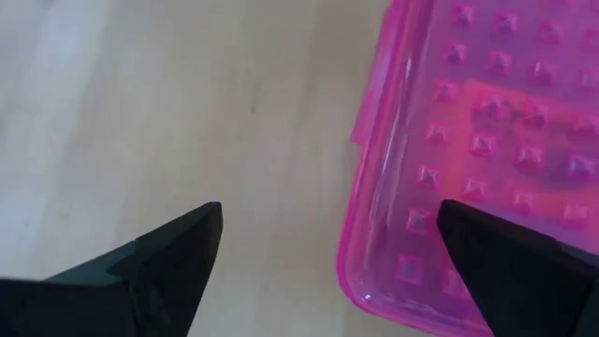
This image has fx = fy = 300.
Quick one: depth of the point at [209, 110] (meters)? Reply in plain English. Roughly 0.175 meters.
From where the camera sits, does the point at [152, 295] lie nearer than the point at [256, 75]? Yes
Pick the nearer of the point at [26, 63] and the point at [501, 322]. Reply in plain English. Should be the point at [501, 322].
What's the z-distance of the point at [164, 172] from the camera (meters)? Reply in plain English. 0.171 meters or so.
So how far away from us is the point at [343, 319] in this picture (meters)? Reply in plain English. Approximately 0.153 meters.
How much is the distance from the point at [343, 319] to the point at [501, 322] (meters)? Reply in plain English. ~0.088 meters
